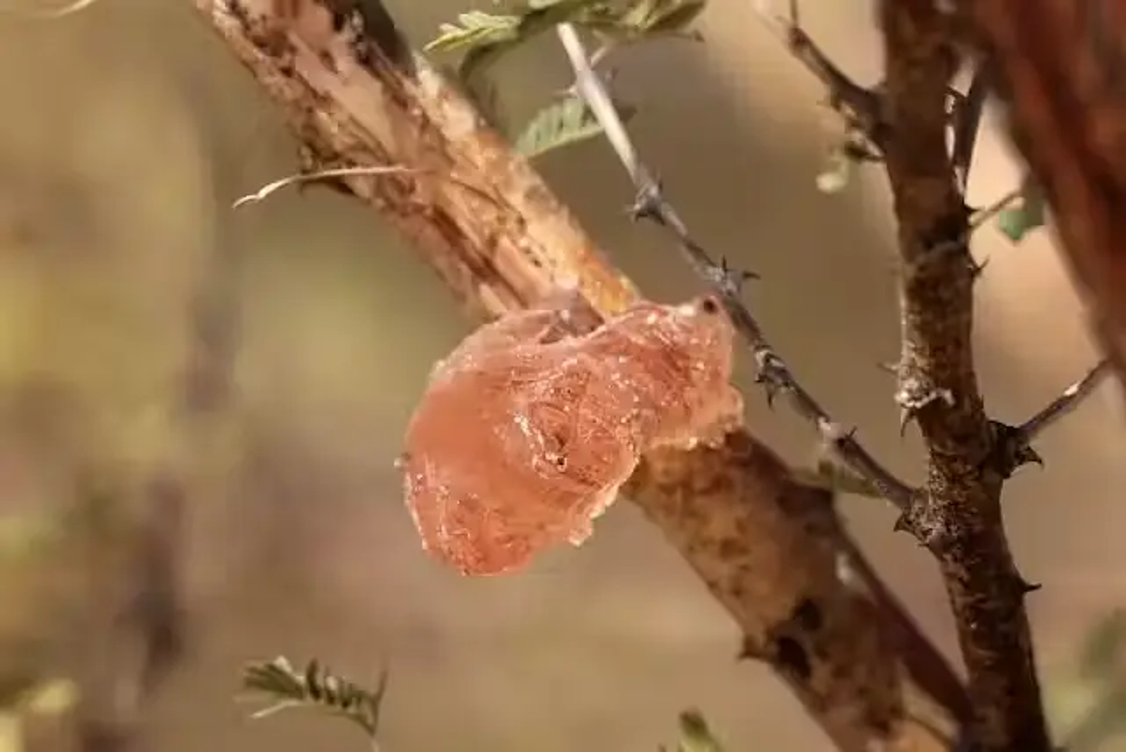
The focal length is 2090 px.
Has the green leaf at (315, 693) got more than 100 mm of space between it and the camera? yes
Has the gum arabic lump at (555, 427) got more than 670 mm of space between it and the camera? no
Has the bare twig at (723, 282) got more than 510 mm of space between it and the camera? no
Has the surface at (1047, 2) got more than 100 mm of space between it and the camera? yes
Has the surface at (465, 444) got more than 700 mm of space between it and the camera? no
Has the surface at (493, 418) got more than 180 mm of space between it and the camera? yes
